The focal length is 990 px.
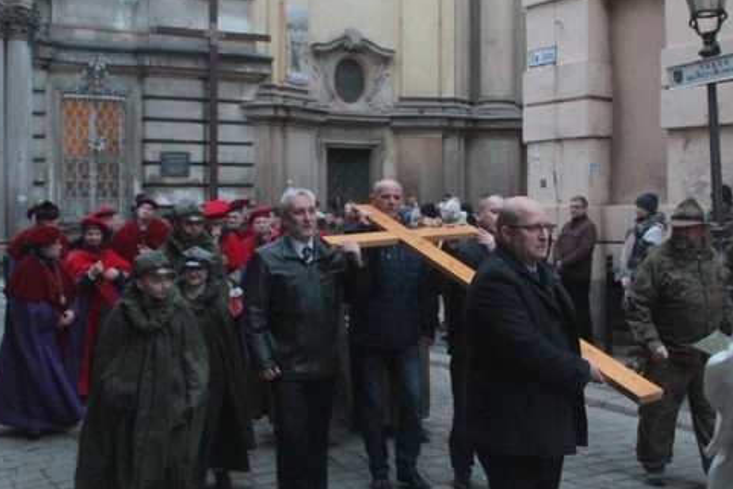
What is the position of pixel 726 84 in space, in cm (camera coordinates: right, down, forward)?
(377, -168, 1018)

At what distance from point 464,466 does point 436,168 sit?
19594mm

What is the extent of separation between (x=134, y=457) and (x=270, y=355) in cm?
91

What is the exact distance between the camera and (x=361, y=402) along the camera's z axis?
654cm

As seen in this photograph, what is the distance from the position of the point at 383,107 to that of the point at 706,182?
15905 mm

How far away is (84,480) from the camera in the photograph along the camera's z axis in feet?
18.3

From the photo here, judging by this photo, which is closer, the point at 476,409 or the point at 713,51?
the point at 476,409

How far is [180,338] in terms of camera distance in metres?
5.66

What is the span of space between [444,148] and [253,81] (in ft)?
17.5

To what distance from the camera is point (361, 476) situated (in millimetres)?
6903

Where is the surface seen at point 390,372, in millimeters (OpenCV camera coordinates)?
(166, 865, 6680)

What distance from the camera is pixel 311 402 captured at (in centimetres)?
580

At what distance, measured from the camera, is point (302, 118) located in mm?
24307

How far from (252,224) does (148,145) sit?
13.4 m

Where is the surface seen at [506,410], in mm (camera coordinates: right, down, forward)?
(599, 710, 4196)

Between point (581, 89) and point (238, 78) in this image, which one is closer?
point (581, 89)

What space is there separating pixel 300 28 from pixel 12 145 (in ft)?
24.1

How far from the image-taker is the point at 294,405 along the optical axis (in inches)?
222

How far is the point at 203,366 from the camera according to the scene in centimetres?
571

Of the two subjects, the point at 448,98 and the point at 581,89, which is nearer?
the point at 581,89

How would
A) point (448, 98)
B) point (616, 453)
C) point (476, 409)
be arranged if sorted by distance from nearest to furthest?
point (476, 409) → point (616, 453) → point (448, 98)

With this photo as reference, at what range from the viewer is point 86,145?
2250 cm

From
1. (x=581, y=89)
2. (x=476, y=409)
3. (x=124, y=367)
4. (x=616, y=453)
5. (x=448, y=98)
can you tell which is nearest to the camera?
(x=476, y=409)
